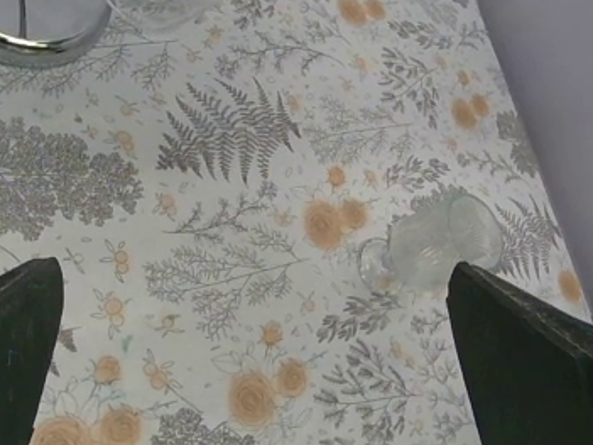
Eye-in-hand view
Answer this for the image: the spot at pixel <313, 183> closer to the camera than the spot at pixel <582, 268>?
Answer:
Yes.
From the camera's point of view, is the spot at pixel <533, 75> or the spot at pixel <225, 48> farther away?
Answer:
The spot at pixel <533, 75>.
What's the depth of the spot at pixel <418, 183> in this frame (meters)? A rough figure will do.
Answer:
0.69 m.
